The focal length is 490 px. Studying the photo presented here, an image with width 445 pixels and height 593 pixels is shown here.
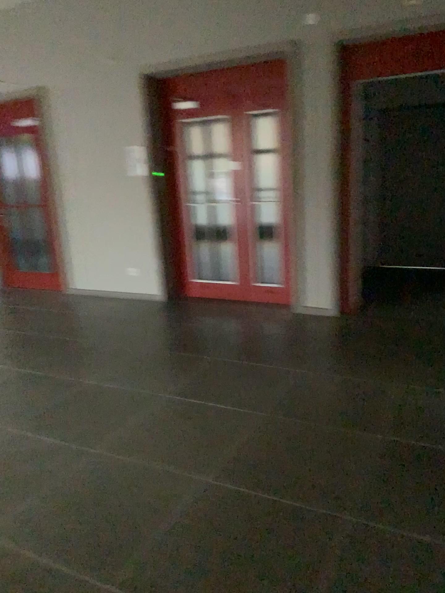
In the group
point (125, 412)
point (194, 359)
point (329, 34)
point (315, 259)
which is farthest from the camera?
point (315, 259)

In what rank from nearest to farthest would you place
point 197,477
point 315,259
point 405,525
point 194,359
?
point 405,525 < point 197,477 < point 194,359 < point 315,259

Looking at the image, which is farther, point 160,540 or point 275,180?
point 275,180

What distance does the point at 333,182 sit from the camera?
4.50m

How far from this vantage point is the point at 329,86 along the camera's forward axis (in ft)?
14.1

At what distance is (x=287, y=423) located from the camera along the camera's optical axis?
110 inches

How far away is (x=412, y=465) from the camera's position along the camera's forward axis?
2.35 metres

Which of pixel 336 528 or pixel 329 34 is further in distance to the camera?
pixel 329 34

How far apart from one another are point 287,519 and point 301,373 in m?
1.49

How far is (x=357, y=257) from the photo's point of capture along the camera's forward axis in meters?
4.83

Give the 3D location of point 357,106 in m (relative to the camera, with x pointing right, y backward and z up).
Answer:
(1.21, -4.40, 1.64)

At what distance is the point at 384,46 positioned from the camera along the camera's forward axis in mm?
4117

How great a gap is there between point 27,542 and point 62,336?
2.66 meters

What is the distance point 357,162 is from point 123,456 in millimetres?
3325

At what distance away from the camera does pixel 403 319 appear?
4.44 meters

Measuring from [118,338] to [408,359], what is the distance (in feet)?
7.87

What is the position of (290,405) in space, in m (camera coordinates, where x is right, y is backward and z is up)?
(0.42, -3.00, -0.70)

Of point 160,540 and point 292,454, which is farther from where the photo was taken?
point 292,454

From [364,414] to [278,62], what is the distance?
3.36 m

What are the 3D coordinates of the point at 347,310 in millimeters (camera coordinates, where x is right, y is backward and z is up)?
(1215, -4746, -197)

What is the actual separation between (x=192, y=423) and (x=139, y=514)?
30.9 inches

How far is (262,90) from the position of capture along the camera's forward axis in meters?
4.77

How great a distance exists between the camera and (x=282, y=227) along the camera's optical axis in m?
4.85
